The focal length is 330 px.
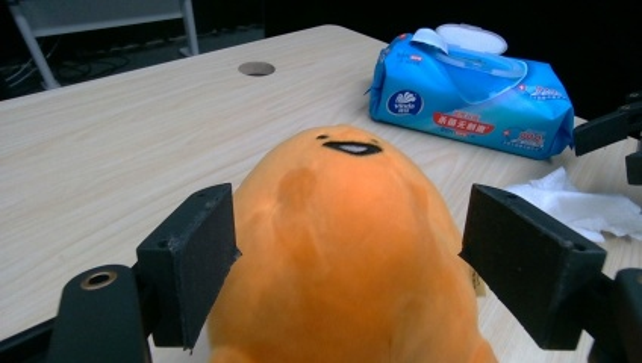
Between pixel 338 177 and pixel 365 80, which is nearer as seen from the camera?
pixel 338 177

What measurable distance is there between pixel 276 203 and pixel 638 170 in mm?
259

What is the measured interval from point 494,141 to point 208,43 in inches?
87.79

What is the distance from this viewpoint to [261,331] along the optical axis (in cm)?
9.8

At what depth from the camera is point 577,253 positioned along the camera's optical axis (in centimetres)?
6.4

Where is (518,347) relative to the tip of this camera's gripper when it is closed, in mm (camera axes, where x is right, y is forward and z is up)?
(109, 81, -92)

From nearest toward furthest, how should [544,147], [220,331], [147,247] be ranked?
[147,247]
[220,331]
[544,147]

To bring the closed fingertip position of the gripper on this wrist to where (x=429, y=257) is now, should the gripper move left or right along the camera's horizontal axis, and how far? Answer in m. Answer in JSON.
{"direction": "right", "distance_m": 0.025}

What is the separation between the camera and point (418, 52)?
13.45 inches

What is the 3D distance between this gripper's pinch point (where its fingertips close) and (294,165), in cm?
2.7

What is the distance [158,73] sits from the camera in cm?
41.5

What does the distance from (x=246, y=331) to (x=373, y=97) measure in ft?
0.987

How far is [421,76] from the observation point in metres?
0.329

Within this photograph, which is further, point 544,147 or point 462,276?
point 544,147

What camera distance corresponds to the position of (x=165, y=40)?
2.123 m

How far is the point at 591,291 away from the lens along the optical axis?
0.214ft

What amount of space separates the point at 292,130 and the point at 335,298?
267mm

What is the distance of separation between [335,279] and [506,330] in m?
0.167

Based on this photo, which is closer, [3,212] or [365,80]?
[3,212]

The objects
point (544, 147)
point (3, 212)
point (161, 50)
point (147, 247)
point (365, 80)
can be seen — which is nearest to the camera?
point (147, 247)

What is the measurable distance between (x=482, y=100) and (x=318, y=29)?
0.375 metres

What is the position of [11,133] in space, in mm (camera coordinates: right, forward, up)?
(-285, 300, 44)

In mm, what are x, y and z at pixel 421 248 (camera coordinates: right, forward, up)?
(32, 103, -21)

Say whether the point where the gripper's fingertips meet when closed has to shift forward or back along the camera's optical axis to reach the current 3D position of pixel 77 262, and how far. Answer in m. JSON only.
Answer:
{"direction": "forward", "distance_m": 0.097}

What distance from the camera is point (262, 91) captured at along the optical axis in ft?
1.319

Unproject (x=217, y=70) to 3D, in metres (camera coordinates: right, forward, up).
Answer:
(-0.138, 0.437, 0.149)

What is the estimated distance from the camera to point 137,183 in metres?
0.268
